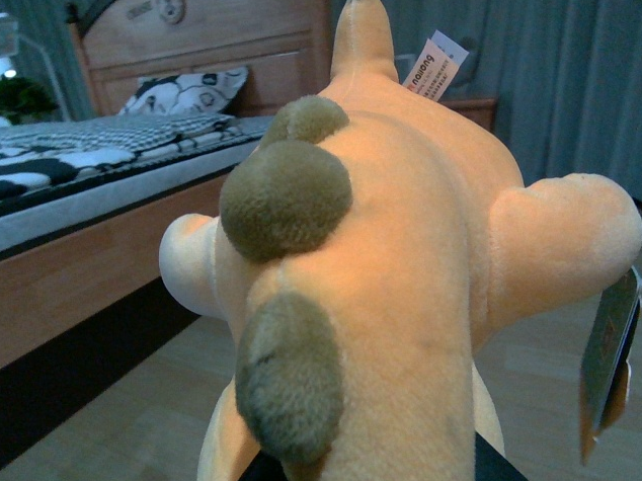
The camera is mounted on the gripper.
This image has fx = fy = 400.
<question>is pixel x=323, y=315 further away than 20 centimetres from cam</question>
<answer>No.</answer>
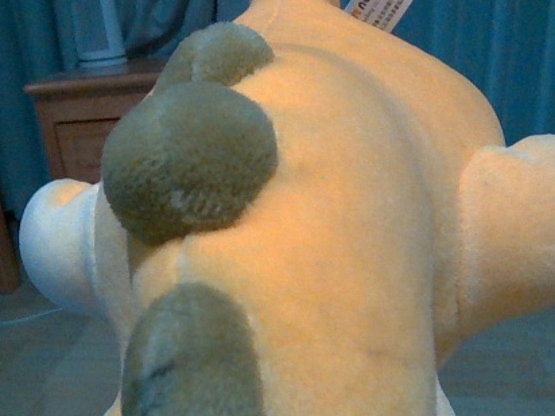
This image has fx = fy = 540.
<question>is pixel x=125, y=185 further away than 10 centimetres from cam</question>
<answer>No.</answer>
